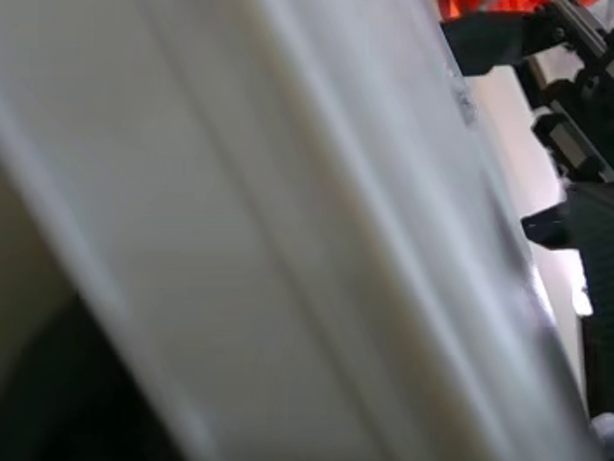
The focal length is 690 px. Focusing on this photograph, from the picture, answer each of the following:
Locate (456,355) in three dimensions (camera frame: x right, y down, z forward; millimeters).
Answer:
(13, 10, 58)

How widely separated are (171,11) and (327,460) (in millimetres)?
41

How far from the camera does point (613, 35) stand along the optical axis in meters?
0.244

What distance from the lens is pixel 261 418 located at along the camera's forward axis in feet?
0.207

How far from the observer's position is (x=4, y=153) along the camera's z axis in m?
0.060

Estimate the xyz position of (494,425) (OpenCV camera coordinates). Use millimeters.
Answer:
(16, 16, 59)

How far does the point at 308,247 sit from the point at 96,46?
0.025 metres

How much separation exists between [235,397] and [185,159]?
22 millimetres

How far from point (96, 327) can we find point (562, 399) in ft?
0.151

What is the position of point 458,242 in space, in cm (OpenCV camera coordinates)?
(1.4, 0.1, 6.1)

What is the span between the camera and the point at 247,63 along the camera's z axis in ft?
0.178

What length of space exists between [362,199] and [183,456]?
3.4 cm

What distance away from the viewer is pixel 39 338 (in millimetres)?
67

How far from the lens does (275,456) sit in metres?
0.064

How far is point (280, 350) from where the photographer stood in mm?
60

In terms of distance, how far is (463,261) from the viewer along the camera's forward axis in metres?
0.061

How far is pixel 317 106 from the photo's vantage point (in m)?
0.054
